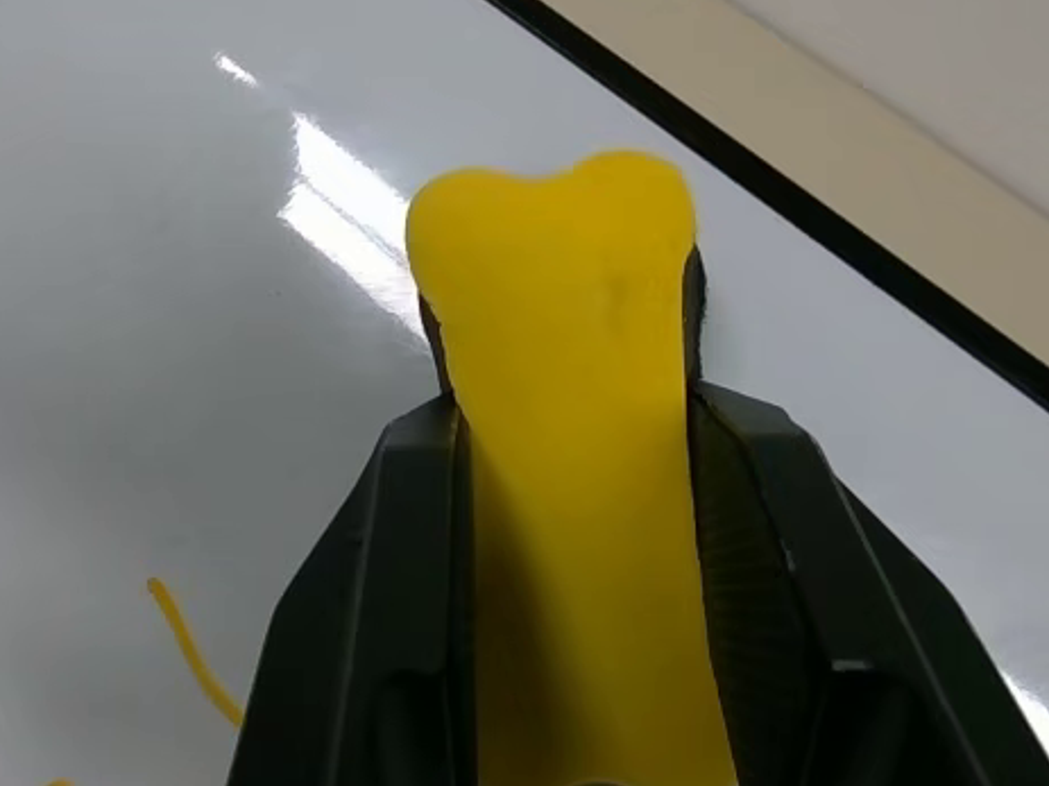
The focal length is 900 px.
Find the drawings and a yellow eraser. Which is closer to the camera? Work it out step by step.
Drawings: pixel (186, 648), depth ≈ 11.6 cm
Yellow eraser: pixel (574, 481), depth ≈ 9.2 cm
Depths: 9.2 < 11.6
Closer: yellow eraser
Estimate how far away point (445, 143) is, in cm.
12.6
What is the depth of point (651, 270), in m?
0.098
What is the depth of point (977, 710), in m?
0.061
